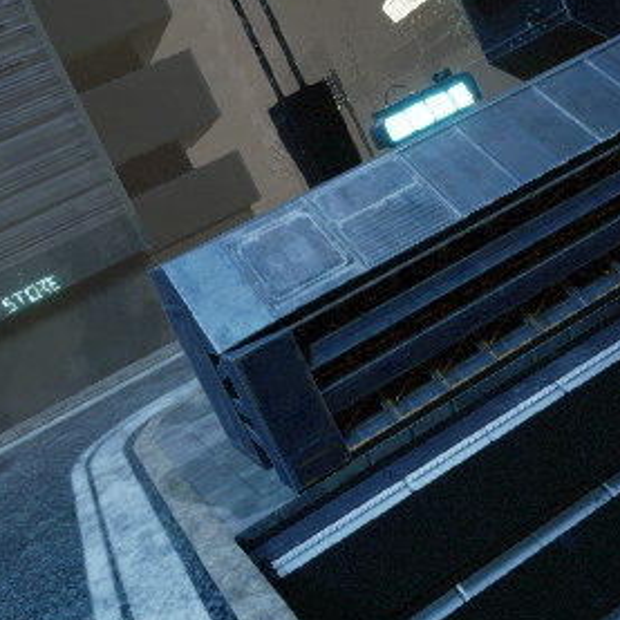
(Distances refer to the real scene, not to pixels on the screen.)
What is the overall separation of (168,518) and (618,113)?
5496mm

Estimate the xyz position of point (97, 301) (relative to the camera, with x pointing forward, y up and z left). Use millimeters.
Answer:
(15466, 215, 4785)

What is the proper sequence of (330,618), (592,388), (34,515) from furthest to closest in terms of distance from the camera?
(34,515) > (592,388) > (330,618)

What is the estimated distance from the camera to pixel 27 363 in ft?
49.0

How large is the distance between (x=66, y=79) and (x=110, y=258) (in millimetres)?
3964

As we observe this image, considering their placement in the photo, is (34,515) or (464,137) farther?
(34,515)

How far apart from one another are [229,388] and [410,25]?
33.2m

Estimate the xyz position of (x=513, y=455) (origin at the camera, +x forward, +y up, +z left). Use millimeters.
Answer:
(5729, -1101, -1514)

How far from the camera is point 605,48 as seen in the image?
734cm

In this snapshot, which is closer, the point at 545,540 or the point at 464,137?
the point at 545,540

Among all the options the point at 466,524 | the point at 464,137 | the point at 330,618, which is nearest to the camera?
the point at 330,618

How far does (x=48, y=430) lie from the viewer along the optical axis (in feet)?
42.2

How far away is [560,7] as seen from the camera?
9.33 metres

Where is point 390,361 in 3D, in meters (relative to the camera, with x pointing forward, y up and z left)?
(5.84, -0.40, -0.60)

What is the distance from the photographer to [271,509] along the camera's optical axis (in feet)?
18.2

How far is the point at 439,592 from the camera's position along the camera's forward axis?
5673 mm

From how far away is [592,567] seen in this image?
19.7 feet

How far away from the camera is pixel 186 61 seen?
61.9ft

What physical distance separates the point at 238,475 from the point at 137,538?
1033 mm

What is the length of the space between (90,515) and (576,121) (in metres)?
6.06

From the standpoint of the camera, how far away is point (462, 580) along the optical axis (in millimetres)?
5693

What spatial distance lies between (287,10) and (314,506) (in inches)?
1751

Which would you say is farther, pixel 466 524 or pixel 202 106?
pixel 202 106
